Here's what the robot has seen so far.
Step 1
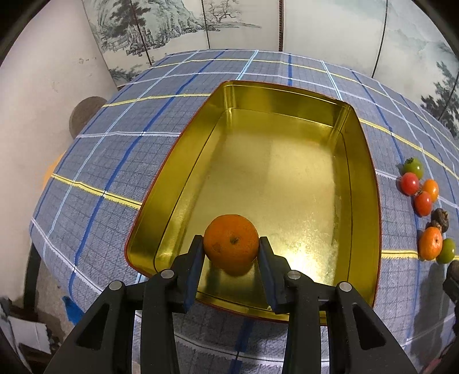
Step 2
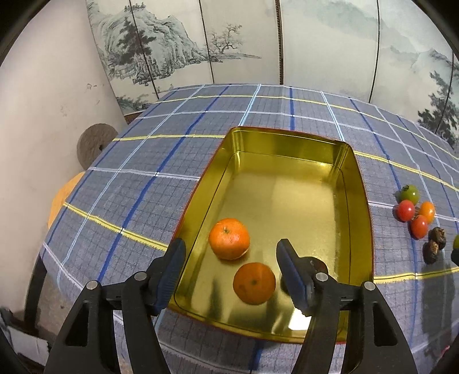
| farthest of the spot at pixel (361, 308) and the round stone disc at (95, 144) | round stone disc at (95, 144) |
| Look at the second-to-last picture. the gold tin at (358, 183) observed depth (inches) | 5.6 |
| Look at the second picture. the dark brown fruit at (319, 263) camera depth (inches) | 5.3 |
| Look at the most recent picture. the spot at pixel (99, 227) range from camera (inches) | 8.6 |
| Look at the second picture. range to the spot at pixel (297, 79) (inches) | 27.3 |
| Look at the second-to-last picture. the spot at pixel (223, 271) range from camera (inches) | 5.4 |
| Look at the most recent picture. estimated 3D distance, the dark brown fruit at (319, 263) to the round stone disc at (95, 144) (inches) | 65.0 |
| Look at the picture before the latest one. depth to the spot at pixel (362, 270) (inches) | 4.0 |
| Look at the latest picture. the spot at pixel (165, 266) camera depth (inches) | 3.1 |
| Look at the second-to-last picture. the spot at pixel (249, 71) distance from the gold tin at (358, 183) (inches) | 13.0 |
